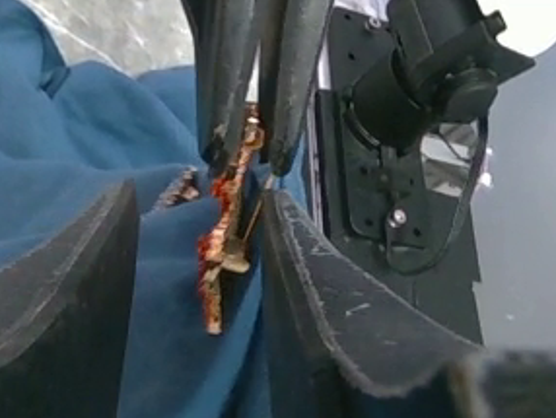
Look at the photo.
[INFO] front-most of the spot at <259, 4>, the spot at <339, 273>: the spot at <339, 273>
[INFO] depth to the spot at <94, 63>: 44cm
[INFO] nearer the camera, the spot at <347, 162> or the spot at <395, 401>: the spot at <395, 401>
